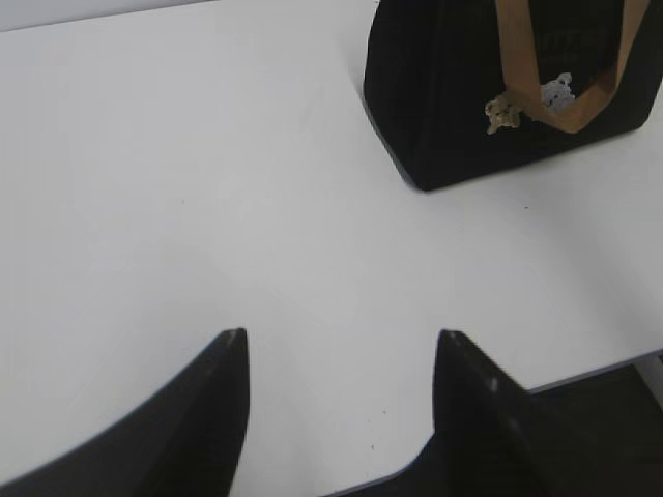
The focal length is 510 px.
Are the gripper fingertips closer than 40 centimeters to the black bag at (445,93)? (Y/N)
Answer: Y
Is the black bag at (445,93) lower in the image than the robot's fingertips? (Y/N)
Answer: N
